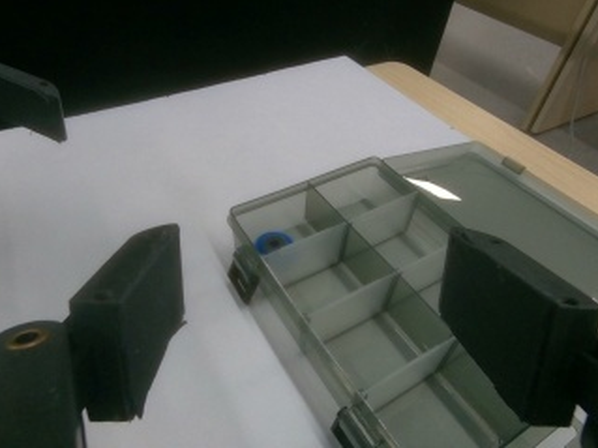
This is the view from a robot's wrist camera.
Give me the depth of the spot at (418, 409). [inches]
approximately 9 inches
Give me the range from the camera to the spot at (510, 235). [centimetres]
approximately 33 centimetres
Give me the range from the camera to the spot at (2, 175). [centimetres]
approximately 35 centimetres
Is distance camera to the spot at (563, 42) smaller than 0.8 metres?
no
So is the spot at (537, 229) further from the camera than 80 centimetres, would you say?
no
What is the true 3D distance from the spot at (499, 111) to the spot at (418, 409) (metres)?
approximately 1.76 metres
